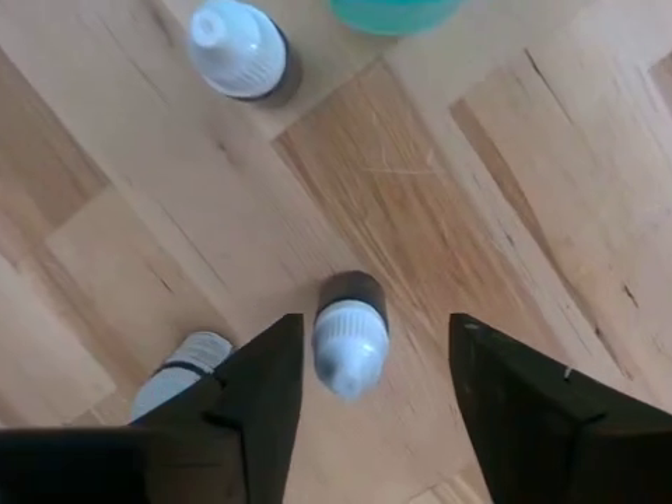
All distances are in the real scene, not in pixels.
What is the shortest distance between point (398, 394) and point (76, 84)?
13.0 cm

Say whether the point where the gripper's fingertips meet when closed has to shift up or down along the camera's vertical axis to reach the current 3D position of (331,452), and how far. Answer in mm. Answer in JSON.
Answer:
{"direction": "down", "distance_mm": 47}

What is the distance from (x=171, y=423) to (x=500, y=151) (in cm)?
10.4

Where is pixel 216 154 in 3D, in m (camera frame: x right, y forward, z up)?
(-0.034, 0.128, 0.027)

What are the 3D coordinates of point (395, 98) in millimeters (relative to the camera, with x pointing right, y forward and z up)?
(16, 121, 41)

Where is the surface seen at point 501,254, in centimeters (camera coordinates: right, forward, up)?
(4.7, 12.8, -0.1)

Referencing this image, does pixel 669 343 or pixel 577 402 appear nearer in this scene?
pixel 577 402

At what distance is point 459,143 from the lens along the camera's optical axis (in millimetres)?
122

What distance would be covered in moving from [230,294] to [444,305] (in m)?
0.064

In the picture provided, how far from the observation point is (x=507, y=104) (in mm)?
119

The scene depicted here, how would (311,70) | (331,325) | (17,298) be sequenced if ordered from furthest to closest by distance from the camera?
(17,298)
(311,70)
(331,325)

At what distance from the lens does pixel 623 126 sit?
0.118 m

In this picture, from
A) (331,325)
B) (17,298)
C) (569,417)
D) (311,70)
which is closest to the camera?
(569,417)

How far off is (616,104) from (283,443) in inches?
4.56

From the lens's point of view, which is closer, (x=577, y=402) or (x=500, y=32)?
(x=577, y=402)

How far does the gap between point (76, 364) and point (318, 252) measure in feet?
0.289

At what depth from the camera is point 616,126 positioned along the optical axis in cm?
11.8

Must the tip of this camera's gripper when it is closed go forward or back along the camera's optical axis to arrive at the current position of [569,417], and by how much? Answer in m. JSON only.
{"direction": "back", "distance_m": 0.050}

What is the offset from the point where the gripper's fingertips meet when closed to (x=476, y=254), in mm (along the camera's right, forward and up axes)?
(29, 20, 18)

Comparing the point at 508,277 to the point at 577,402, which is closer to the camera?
the point at 577,402

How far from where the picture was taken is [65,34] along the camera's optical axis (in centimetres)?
12.3

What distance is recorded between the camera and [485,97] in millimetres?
119

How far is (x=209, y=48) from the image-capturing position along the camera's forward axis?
0.262 feet

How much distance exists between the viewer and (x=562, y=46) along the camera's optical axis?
0.377ft

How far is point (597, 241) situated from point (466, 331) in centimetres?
6.0

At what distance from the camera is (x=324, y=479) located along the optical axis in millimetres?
150

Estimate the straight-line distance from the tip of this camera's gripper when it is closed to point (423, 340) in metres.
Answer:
0.032
